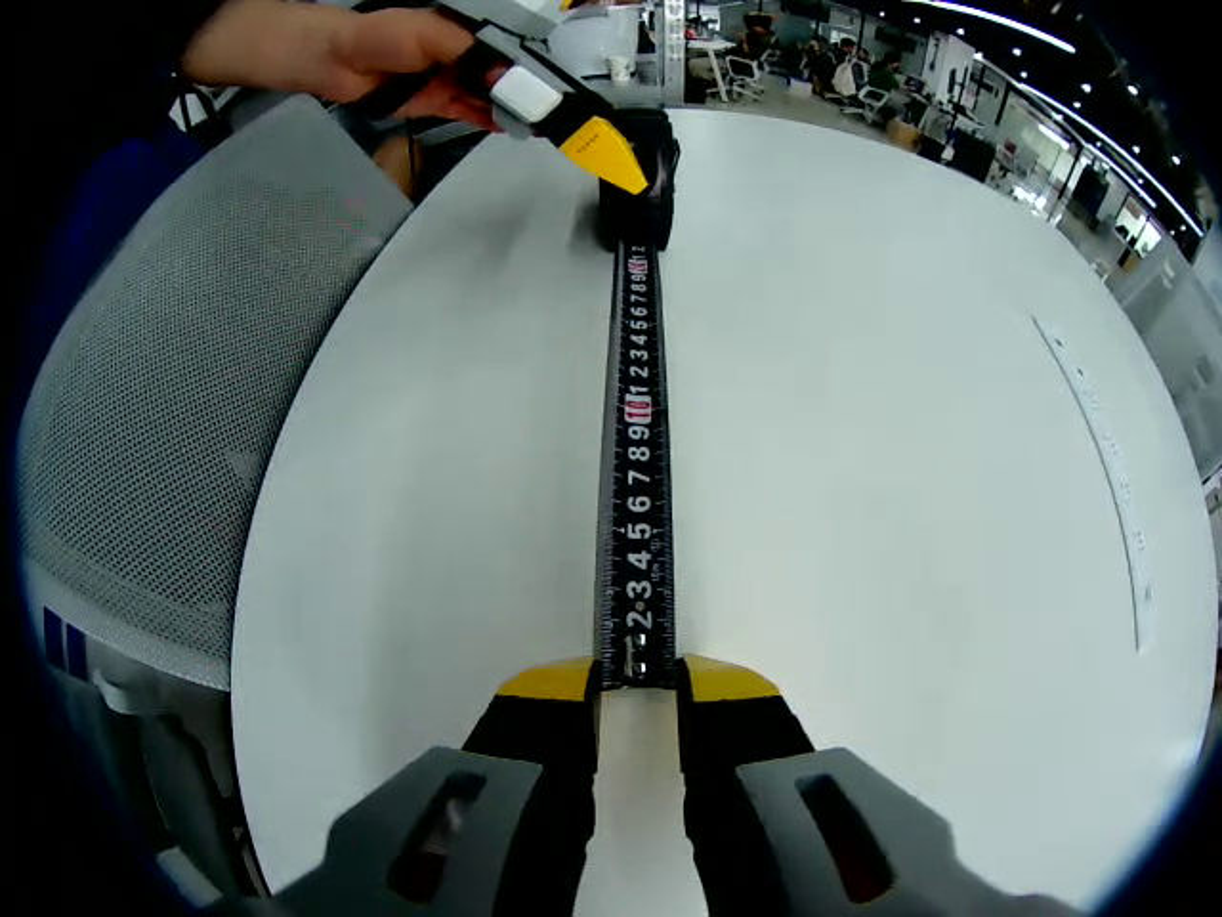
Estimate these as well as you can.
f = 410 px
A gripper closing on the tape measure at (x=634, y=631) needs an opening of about two centimetres.
